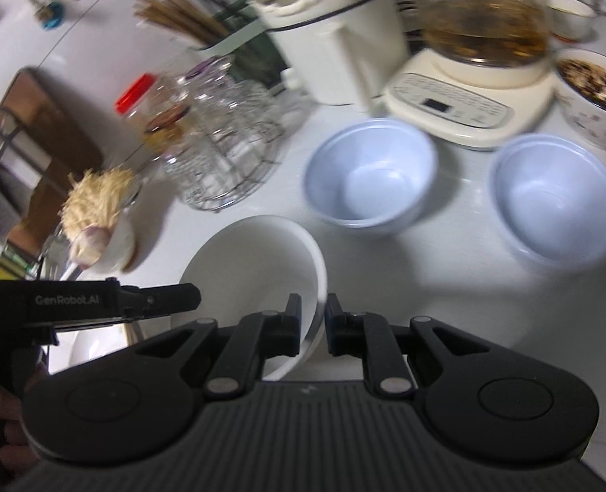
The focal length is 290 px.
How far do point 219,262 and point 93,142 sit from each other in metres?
0.473

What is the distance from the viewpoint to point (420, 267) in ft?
0.723

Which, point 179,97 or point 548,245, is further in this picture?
point 179,97

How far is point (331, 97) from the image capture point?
355mm

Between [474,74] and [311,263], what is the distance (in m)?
0.253

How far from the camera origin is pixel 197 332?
0.082 metres

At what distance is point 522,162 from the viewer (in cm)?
18.5

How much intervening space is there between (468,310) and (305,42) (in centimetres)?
31.7

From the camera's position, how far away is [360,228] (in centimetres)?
21.1

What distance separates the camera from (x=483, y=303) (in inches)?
7.22

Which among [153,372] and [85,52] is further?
[85,52]

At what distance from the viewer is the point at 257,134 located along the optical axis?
357 mm

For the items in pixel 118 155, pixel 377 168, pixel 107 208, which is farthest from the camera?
pixel 118 155

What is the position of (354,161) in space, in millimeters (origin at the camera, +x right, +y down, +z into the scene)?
(53, -87, 291)

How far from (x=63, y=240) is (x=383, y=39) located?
0.726 metres

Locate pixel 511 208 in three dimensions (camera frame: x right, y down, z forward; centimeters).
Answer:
(17.6, -2.9, 20.2)

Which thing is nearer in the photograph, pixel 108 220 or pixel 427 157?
pixel 427 157

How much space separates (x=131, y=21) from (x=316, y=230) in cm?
50.4

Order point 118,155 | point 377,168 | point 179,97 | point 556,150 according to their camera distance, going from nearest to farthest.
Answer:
point 556,150 < point 377,168 < point 179,97 < point 118,155

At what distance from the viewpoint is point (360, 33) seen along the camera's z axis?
10.14 inches

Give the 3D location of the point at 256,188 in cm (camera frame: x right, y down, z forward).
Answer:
(-5.7, -7.0, 35.4)

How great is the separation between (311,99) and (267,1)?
0.177 meters

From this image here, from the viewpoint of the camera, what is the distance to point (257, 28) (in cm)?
35.7
